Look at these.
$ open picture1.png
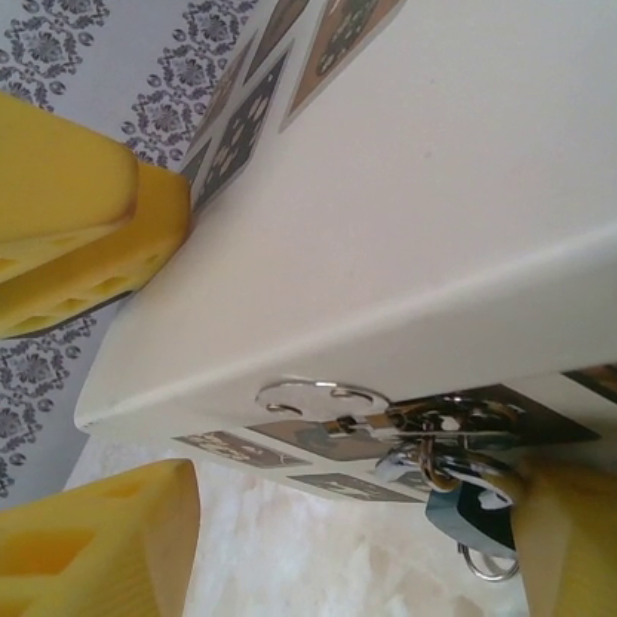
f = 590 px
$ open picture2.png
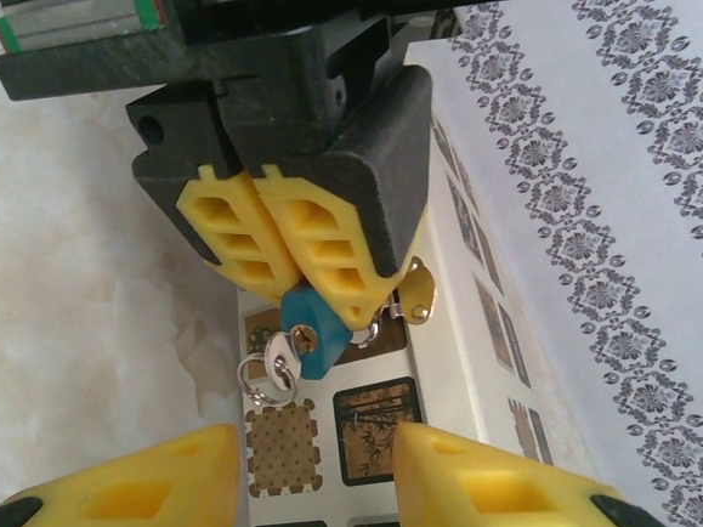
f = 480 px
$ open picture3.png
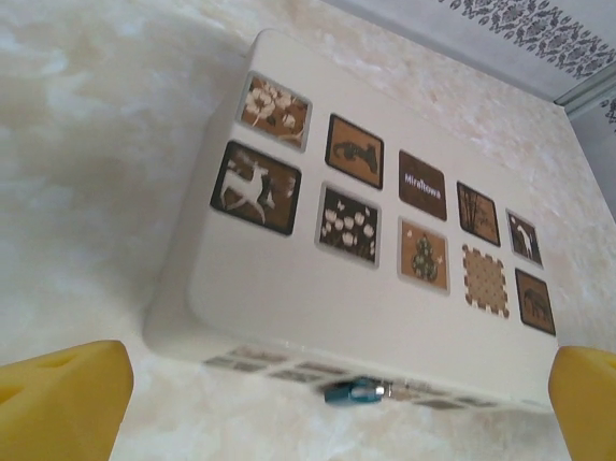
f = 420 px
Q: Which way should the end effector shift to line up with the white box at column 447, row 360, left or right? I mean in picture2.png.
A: Right
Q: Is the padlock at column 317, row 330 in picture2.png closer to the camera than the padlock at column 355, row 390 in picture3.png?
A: Yes
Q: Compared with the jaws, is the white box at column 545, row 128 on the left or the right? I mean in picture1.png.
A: Right
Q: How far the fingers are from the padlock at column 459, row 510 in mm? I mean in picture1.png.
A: 17 mm
